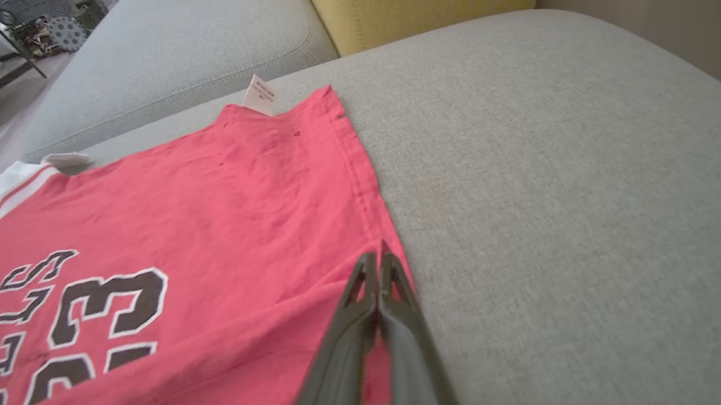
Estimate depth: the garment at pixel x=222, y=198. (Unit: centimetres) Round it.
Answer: That's 22 centimetres.
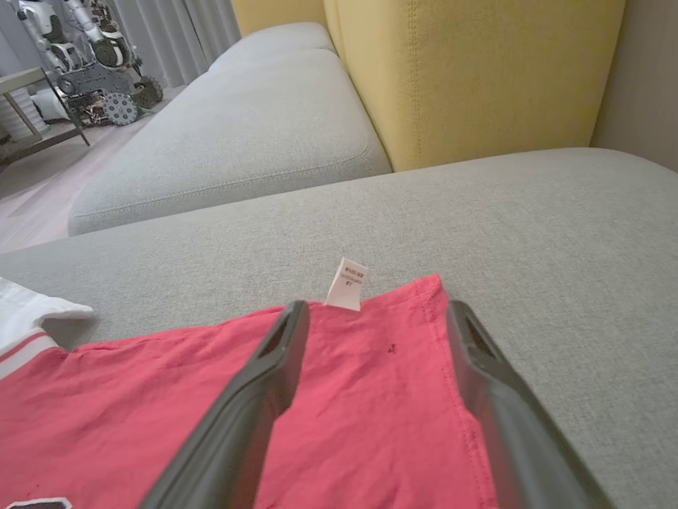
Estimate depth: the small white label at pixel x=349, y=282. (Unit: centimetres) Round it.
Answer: That's 24 centimetres.
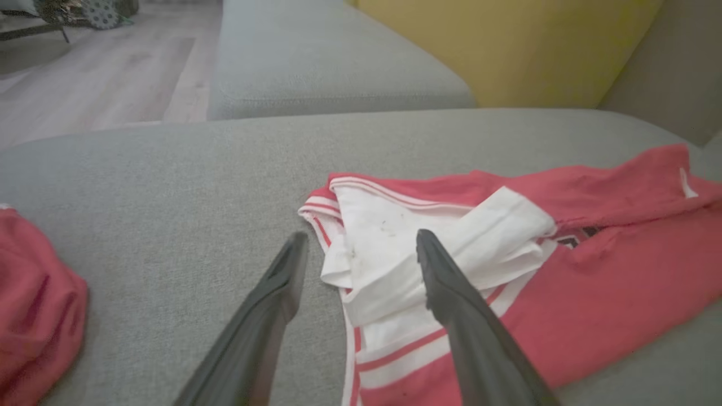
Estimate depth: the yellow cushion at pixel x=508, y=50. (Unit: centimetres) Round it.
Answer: That's 57 centimetres.
